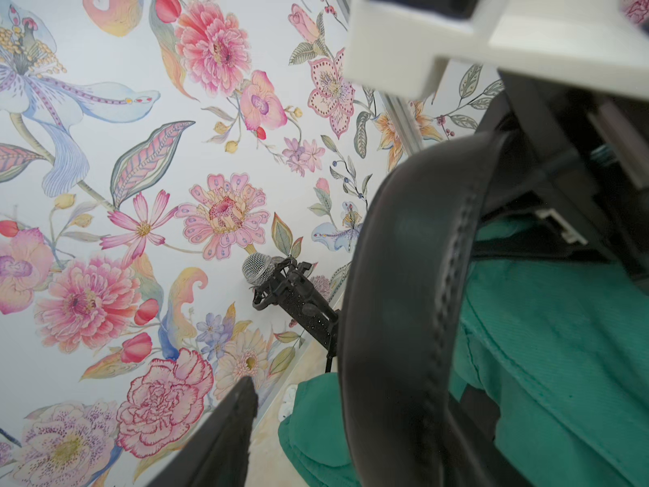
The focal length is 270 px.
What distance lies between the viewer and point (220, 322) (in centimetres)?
50.1

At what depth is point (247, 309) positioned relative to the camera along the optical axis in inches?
20.77

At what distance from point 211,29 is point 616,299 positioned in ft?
1.907

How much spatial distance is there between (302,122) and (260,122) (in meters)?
0.092

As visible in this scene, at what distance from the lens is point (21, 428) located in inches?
14.64

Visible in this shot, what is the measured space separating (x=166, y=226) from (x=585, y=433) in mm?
497

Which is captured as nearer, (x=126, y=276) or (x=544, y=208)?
(x=544, y=208)

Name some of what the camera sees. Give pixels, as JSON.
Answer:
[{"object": "belt", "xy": [397, 295]}]

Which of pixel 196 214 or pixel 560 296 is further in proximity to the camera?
pixel 196 214

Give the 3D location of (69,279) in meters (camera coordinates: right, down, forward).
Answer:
(-0.339, 0.045, 0.385)

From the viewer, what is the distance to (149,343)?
443 mm

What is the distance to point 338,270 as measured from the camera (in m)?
0.650

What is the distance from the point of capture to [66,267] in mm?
382

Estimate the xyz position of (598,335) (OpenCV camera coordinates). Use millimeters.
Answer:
(117, 37, 111)

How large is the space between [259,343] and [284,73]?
19.61 inches

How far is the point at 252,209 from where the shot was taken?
0.518 m

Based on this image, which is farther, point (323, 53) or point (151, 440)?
point (323, 53)

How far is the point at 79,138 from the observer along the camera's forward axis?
1.237 ft
